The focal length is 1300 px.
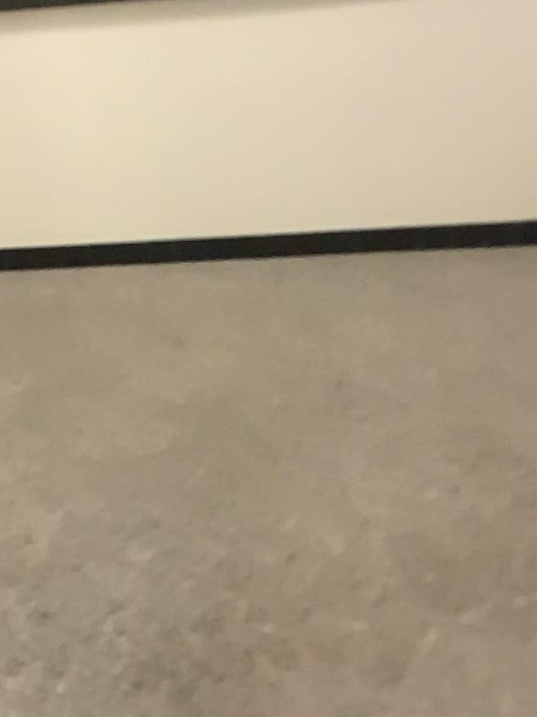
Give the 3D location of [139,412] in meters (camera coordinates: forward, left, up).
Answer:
(3.63, 0.36, -0.15)

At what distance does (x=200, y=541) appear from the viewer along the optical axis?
325 cm

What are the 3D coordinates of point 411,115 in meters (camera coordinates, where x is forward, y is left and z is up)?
(3.90, -0.43, 0.73)

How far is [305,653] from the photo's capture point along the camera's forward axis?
2.96 m

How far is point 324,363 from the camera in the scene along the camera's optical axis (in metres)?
3.72

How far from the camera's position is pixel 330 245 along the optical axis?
414cm

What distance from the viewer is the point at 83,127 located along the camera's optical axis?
3995 mm

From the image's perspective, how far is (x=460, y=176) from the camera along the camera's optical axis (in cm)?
402

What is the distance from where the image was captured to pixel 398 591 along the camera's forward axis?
3.08 metres

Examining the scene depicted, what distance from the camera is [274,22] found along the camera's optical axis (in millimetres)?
3742

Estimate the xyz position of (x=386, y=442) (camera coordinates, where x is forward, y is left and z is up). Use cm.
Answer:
(346, -30, -22)

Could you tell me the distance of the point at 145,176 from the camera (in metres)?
4.09
